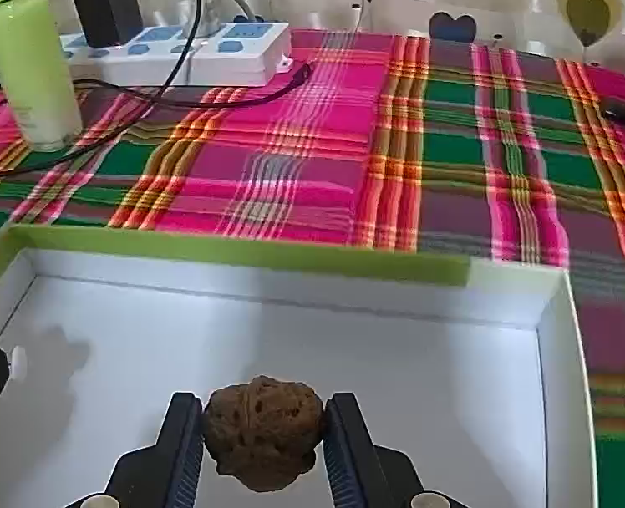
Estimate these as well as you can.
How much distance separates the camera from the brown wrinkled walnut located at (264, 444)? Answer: 105 millimetres.
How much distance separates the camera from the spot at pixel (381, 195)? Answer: 265 millimetres.
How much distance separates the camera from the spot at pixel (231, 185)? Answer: 277 millimetres.
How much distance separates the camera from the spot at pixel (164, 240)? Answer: 200 millimetres.
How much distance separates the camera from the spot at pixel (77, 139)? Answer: 336 millimetres.
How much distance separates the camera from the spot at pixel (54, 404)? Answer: 182 millimetres.
